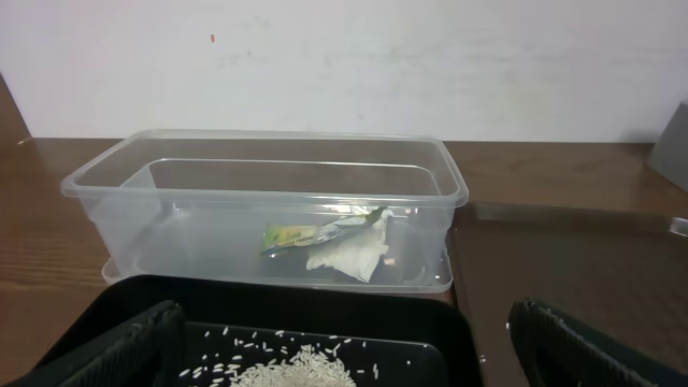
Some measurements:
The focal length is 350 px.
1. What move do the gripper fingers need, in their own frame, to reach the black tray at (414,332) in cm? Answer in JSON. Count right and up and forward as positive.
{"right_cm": 5.3, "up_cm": -14.2, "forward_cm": 12.3}
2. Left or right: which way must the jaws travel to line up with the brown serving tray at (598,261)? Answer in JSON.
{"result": "right"}
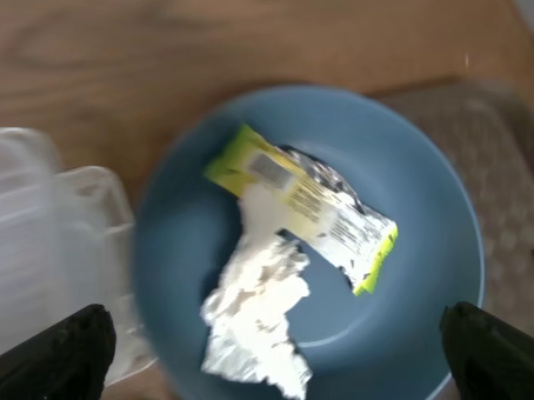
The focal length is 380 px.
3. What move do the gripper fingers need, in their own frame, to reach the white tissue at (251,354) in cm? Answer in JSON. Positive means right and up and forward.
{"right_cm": -1.4, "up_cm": -11.0, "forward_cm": 8.4}
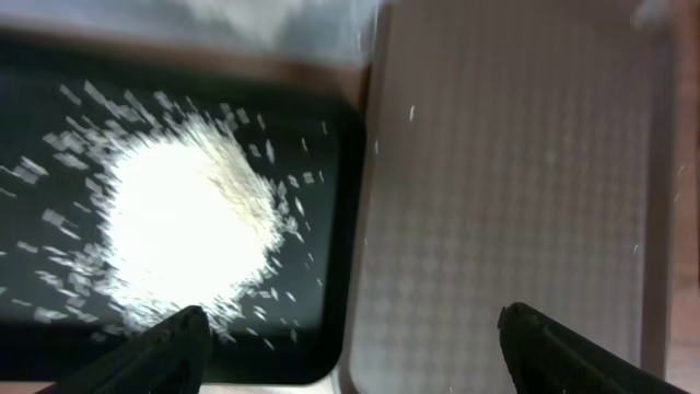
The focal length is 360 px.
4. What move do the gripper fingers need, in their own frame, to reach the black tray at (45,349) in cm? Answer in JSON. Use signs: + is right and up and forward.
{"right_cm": -19.0, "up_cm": -10.9, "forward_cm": 8.3}
